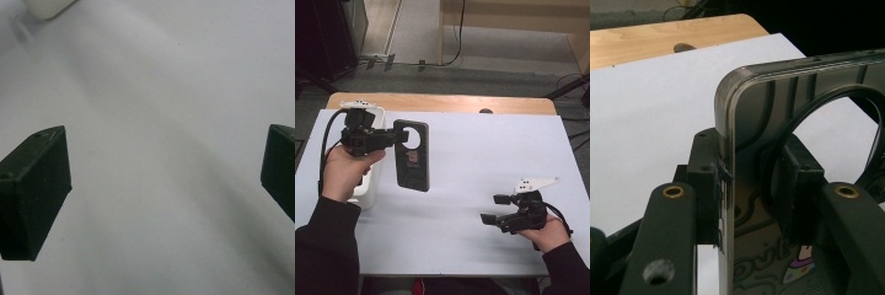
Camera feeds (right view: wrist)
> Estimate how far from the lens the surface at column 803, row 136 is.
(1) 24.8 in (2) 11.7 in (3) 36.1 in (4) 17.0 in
4
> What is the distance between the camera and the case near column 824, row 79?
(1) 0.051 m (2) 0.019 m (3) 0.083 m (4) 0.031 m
3
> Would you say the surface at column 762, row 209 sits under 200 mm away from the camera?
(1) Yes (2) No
1
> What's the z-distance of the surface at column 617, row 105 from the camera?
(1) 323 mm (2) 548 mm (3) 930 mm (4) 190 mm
1
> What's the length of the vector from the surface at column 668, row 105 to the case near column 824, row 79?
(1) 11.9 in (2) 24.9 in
1
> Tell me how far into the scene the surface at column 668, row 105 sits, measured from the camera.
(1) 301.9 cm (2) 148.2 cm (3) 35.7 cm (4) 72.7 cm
3
